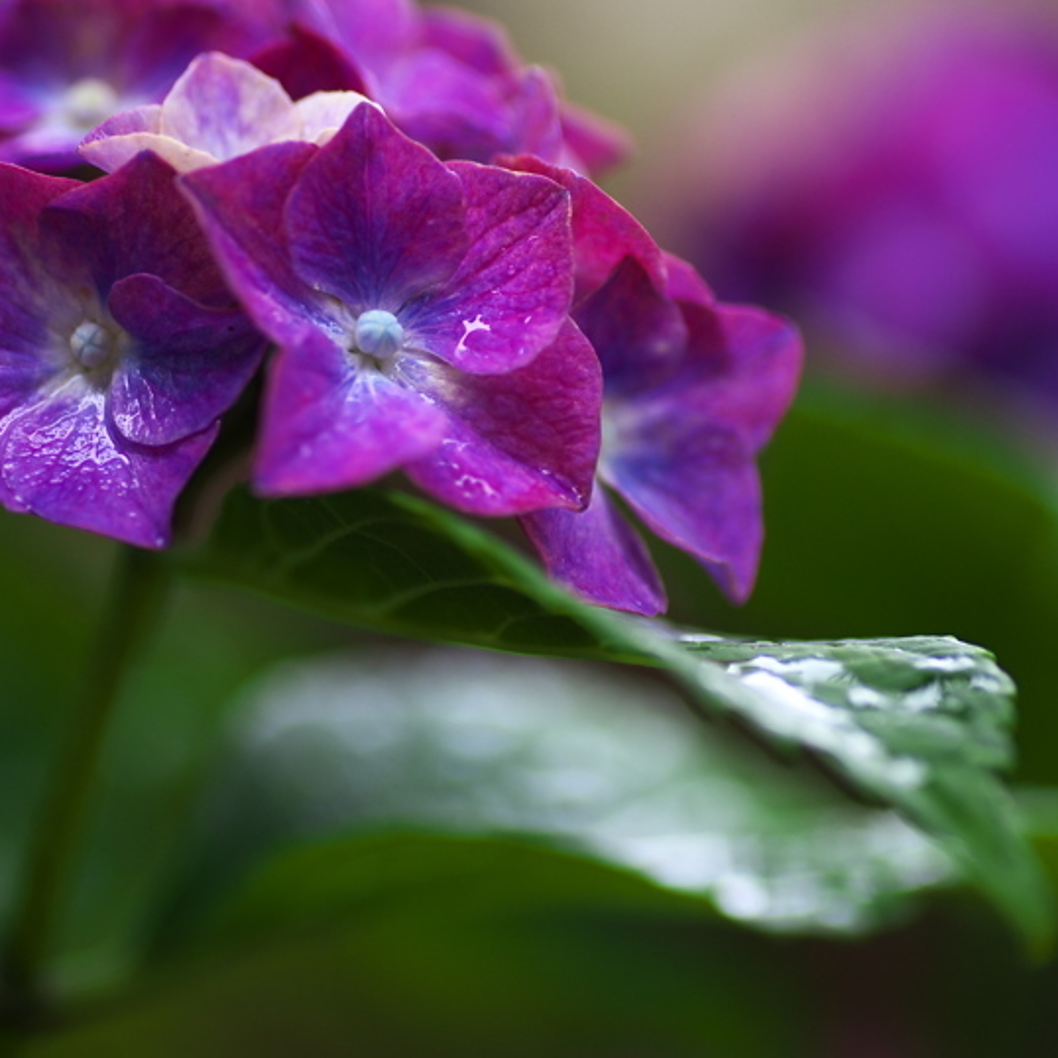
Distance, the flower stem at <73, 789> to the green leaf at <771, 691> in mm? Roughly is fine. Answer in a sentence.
The segment joining the flower stem at <73, 789> and the green leaf at <771, 691> has a length of 97 millimeters.

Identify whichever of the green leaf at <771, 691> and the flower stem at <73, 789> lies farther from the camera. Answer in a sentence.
When the green leaf at <771, 691> and the flower stem at <73, 789> are compared by camera distance, the farther is the flower stem.

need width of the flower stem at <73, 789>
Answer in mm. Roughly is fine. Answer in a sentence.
The real width of the flower stem at <73, 789> is roughly 4 millimeters.

